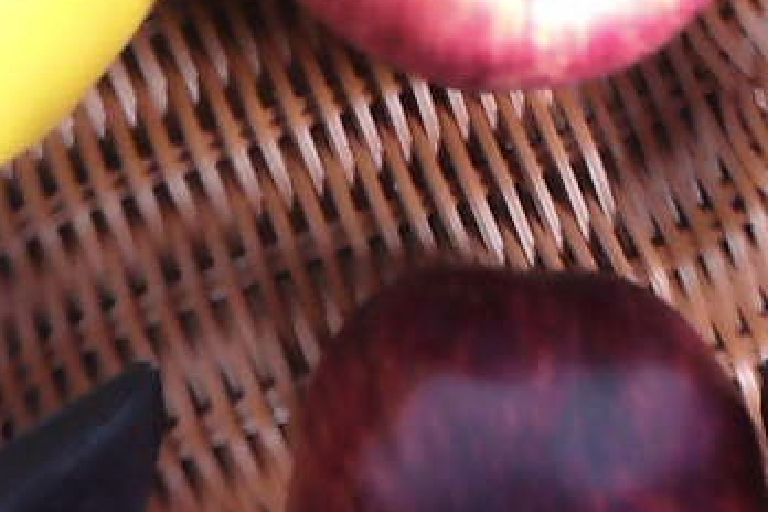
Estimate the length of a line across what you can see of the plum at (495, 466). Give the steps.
Actual size ≈ 5.5 cm
Opposite edges: (294, 466), (760, 466)
Apparent size = 760 − 294 = 466 px
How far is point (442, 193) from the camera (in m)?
0.172
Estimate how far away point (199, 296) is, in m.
0.168
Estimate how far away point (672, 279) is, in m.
0.176
